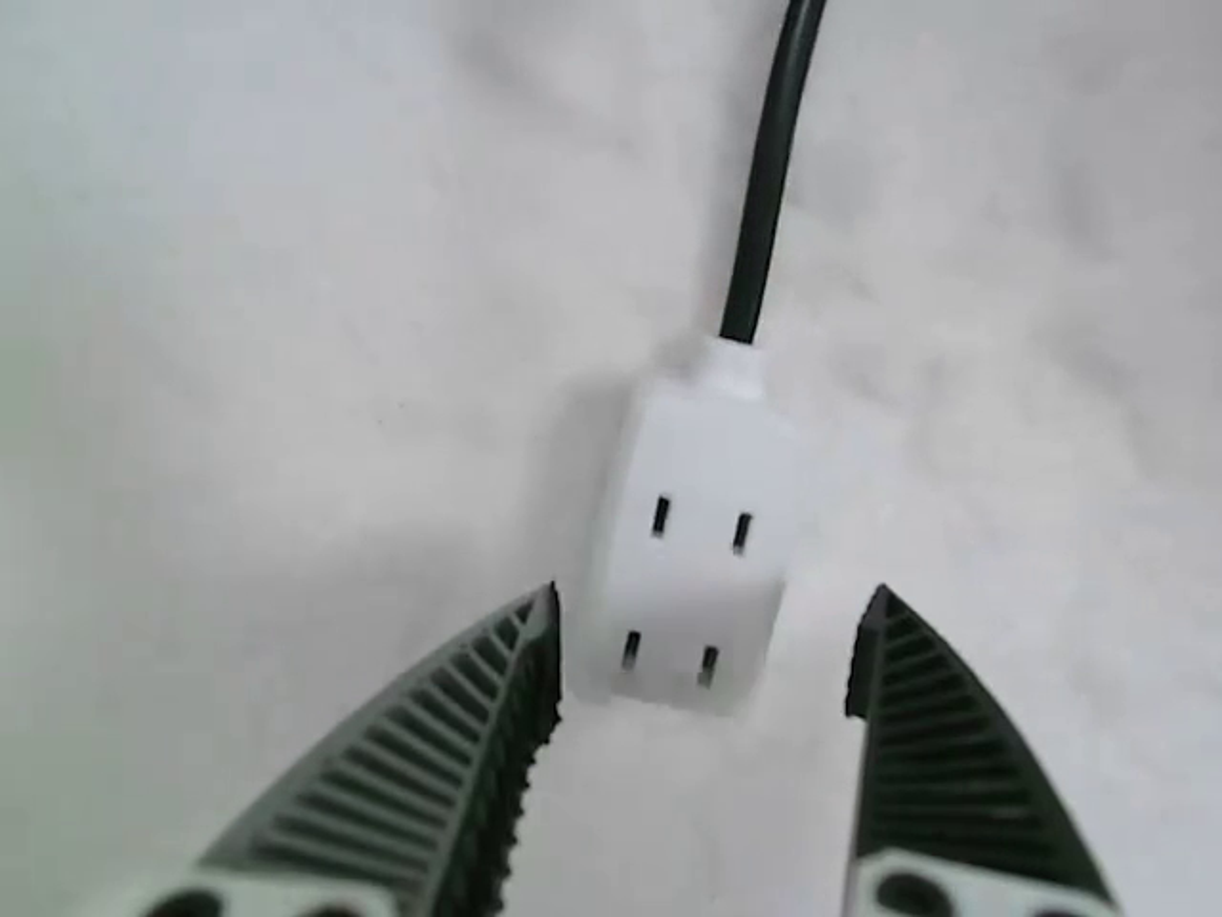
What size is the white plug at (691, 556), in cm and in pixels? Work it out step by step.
Physical size ≈ 5.9 cm
Endpoints: (651, 699), (751, 346)
Apparent size = √((751 - 651)² + (699 - 346)²) = 367 px
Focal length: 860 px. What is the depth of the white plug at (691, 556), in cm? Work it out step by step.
Distance = focal length × physical size / apparent size = 860 × 5.9 / 367 = 13.8 cm
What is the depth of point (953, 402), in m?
0.14
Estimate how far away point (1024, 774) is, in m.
0.09
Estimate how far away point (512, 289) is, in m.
0.14
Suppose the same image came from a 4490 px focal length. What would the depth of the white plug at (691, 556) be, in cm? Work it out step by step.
Distance = focal length × physical size / apparent size = 4490 × 5.9 / 367 = 72.2 cm
